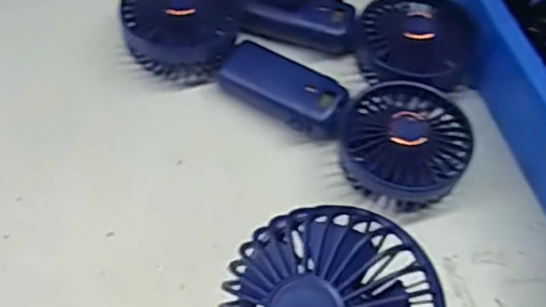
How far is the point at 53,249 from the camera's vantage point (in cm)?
40.2

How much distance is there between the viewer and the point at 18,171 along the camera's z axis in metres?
0.438

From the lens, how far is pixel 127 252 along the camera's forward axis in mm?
406

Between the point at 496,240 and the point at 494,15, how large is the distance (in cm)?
15.3

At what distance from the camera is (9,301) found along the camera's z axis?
383 millimetres

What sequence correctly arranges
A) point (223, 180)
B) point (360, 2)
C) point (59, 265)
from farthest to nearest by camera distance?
point (360, 2), point (223, 180), point (59, 265)

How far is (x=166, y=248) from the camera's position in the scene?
1.344 feet

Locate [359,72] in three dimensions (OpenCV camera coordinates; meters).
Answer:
(0.067, -0.063, 0.493)

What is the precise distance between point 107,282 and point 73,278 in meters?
0.021

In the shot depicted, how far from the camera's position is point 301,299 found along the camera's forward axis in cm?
23.7

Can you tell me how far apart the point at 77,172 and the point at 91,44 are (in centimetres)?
11.4

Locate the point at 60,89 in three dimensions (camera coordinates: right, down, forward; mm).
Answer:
(-160, -49, 476)

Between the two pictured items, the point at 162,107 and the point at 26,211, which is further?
the point at 162,107

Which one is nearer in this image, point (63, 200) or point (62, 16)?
point (63, 200)

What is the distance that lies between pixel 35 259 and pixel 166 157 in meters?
0.110

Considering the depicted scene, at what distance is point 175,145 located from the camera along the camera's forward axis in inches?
17.79

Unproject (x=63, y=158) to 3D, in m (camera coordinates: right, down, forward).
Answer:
(-0.148, 0.004, 0.444)

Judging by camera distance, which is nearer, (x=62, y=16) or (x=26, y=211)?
(x=26, y=211)

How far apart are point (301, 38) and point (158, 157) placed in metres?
0.146

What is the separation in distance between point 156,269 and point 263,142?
0.120 meters

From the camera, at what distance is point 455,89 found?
1.599 feet

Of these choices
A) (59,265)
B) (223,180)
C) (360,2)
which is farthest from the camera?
(360,2)

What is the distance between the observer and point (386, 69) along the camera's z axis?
1.541 ft
